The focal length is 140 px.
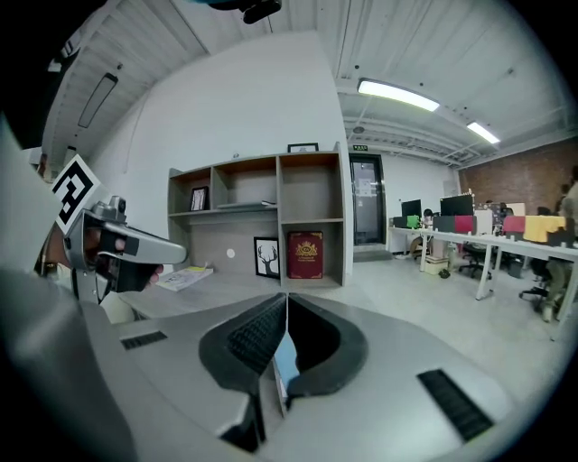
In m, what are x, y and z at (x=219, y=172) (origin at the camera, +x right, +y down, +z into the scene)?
(-0.346, -0.279, 0.607)

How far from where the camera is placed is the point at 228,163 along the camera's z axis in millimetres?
545

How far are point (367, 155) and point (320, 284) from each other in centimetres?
383.2

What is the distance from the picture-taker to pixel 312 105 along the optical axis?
604 mm

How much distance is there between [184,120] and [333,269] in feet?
4.63

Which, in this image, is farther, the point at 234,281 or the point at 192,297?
the point at 234,281

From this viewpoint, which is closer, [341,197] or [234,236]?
[341,197]

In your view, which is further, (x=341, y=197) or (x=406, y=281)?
(x=406, y=281)

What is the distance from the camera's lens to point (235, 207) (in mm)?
537

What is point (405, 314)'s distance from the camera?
3.356 feet

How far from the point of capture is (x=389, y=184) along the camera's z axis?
2.94 meters

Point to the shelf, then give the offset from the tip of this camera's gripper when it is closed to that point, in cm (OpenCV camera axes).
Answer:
(271, 217), offset (-8.2, -11.1, 55.5)

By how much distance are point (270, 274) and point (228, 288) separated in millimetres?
209

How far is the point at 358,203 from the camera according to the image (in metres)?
3.20

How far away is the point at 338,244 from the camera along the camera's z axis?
58.5cm

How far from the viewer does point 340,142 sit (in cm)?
60.6

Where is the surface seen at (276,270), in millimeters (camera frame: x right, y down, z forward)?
(-60, 196, 628)

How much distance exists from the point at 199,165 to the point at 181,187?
170mm
